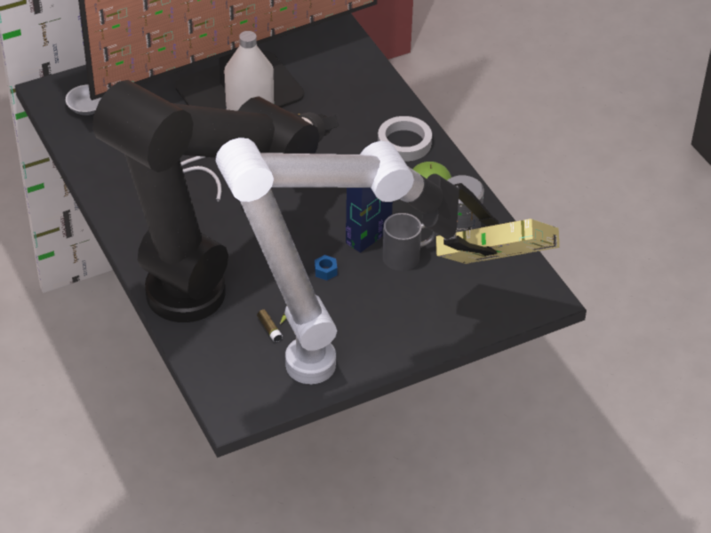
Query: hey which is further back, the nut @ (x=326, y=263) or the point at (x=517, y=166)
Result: The point at (x=517, y=166)
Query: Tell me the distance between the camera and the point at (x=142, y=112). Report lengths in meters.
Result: 2.70 m
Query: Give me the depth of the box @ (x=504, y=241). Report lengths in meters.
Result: 2.91 m
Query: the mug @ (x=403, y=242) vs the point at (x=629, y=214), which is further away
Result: The point at (x=629, y=214)
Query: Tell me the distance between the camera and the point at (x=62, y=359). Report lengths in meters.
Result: 3.79 m
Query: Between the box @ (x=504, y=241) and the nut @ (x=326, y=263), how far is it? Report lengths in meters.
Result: 0.39 m
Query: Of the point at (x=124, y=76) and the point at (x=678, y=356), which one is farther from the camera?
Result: The point at (x=678, y=356)
